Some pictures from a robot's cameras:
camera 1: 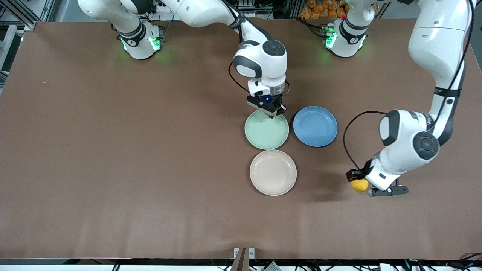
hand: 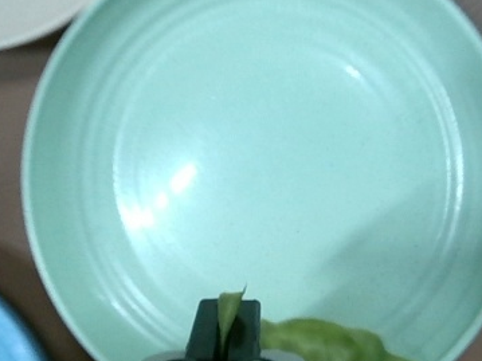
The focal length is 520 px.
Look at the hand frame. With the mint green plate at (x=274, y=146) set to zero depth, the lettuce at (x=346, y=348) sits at -0.057 meters.
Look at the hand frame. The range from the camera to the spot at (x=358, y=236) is 0.210 meters.
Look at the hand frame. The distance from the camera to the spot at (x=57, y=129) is 0.217 meters.
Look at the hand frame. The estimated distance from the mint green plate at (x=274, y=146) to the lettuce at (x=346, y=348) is 0.087 meters.
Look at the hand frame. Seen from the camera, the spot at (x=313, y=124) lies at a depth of 0.210 meters.
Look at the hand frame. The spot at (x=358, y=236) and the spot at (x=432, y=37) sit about 0.083 meters from each other.
